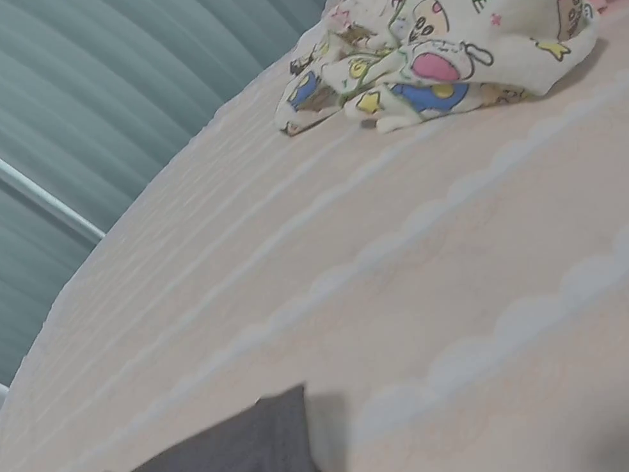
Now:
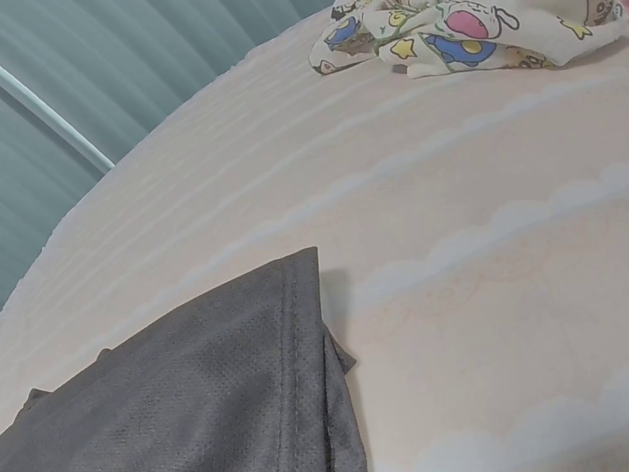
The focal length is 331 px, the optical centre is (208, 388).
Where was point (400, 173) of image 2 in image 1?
[388, 265]
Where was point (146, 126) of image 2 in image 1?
[129, 194]
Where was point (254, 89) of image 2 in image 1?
[226, 155]
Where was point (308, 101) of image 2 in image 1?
[280, 170]
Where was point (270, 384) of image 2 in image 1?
out of view
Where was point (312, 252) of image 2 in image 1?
[299, 391]
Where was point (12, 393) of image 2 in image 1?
out of view
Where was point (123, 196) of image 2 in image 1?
[113, 275]
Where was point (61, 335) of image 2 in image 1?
[65, 434]
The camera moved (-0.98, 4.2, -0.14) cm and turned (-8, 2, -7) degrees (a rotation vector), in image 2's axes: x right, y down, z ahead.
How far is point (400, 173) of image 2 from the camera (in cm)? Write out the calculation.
Match in image 1: (388, 265)
Lens distortion: too large to triangulate
Depth by eye ≈ 13.5 cm
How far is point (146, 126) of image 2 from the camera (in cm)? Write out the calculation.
Match in image 1: (129, 194)
Lens distortion: too large to triangulate
Depth by eye ≈ 123.2 cm
